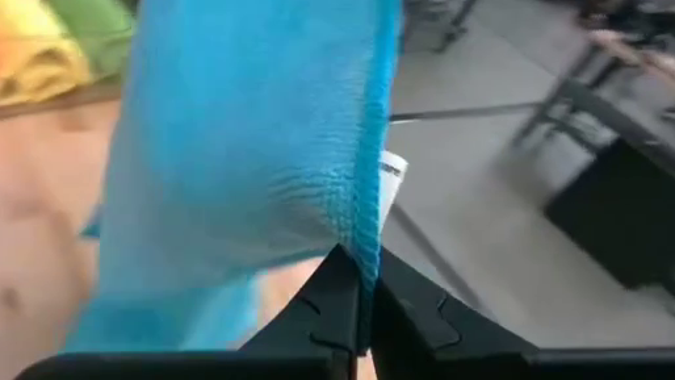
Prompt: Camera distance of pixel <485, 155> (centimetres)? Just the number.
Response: 278.7

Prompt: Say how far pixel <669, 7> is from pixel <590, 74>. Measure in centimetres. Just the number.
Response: 59.1

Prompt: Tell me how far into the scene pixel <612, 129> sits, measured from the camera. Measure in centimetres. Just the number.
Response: 246.6

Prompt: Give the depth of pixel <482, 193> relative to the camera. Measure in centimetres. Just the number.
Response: 245.0

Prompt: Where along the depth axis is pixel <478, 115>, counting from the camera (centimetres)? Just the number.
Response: 321.6

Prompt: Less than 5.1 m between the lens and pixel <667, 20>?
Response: yep

